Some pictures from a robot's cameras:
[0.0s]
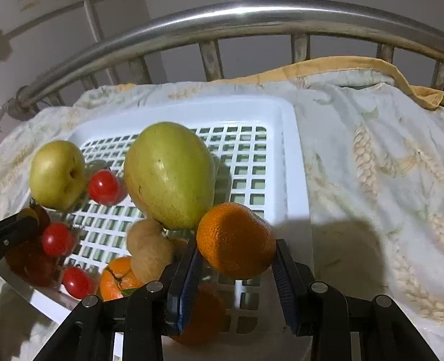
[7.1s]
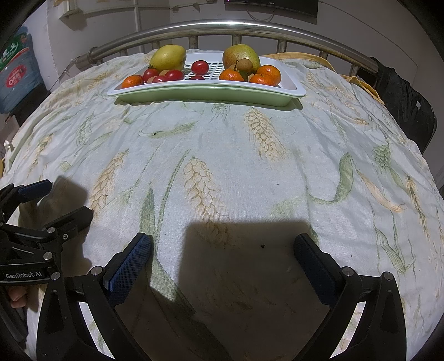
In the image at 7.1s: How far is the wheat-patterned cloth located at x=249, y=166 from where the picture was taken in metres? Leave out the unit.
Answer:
0.147
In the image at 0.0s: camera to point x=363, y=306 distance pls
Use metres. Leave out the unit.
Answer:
0.061
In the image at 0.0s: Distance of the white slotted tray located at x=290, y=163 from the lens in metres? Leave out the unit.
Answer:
0.158
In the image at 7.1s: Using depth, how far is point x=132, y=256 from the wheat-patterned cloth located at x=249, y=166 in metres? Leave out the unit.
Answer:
0.114
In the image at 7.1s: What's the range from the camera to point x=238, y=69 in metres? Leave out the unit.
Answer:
0.212
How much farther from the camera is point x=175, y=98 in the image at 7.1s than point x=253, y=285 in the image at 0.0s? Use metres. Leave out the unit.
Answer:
0.093
